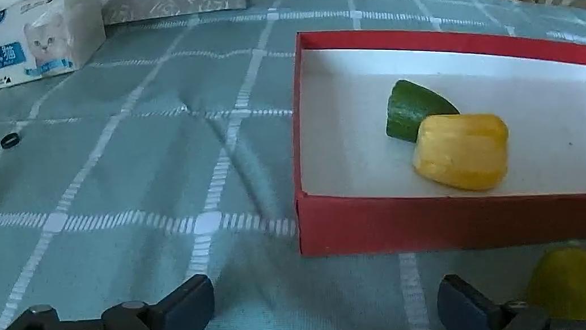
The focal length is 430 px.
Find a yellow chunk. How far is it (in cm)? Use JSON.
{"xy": [463, 151], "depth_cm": 20.3}
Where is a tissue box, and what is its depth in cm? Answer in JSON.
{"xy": [24, 39], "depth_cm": 30.6}
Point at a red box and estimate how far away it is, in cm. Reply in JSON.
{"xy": [444, 39], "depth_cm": 31.7}
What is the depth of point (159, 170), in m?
0.225
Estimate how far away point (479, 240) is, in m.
0.177
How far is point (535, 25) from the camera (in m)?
0.478
